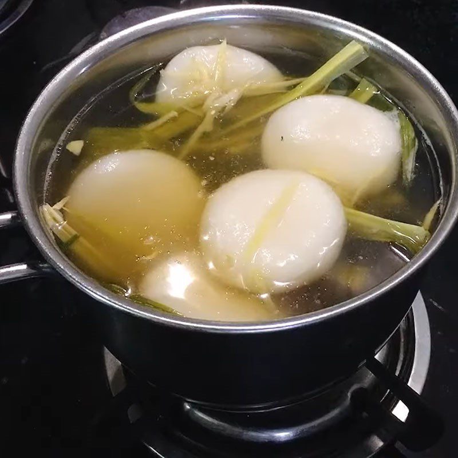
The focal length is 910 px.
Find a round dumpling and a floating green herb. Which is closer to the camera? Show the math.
Round dumpling: at (272, 231), depth ≈ 35.6 cm
Floating green herb: at (313, 81), depth ≈ 41.2 cm
Comparison: 35.6 < 41.2
Closer: round dumpling
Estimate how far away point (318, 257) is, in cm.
35.5
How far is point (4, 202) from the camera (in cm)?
49.0
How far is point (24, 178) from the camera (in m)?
0.344
